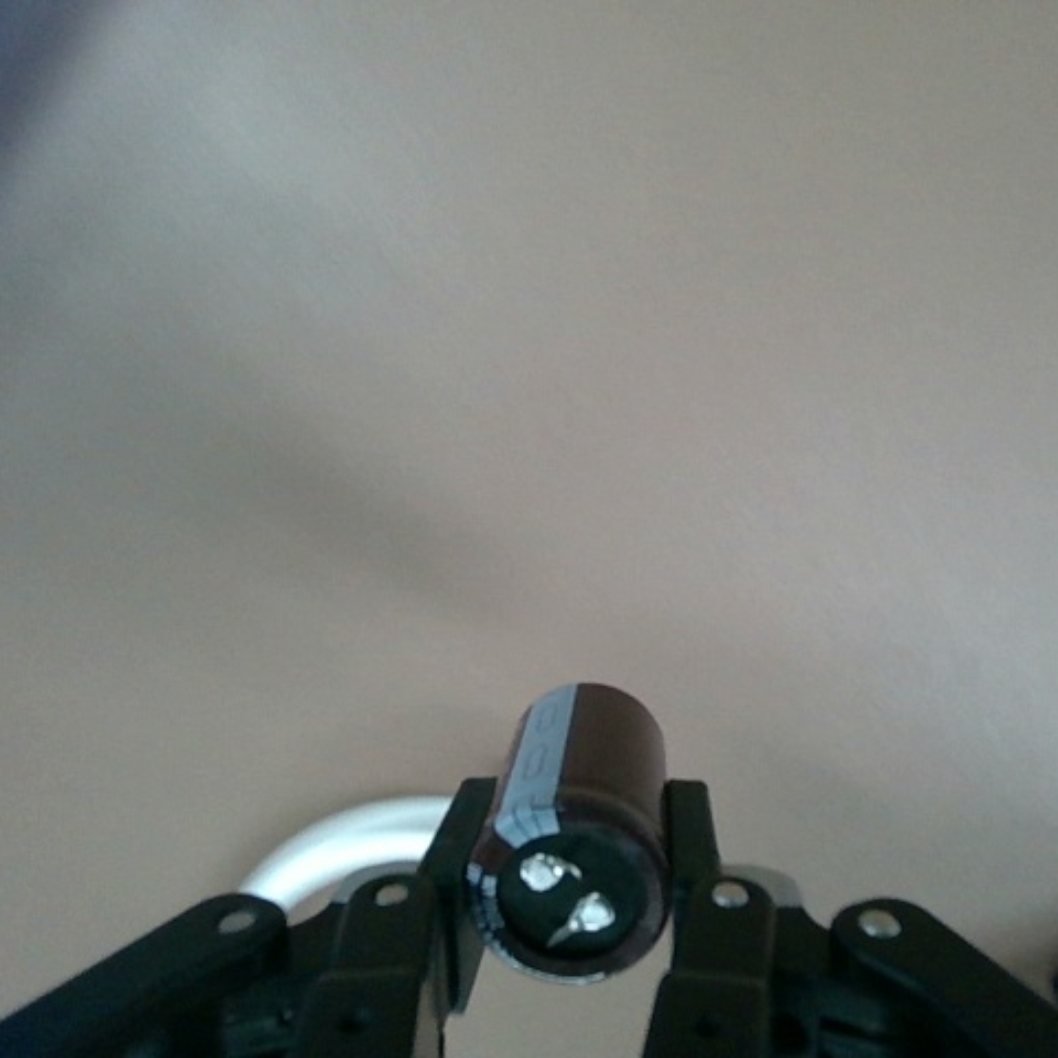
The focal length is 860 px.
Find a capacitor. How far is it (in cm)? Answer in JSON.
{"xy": [578, 821], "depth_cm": 11.8}
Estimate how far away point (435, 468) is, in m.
0.28
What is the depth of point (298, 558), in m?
0.28
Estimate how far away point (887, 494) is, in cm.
28.6
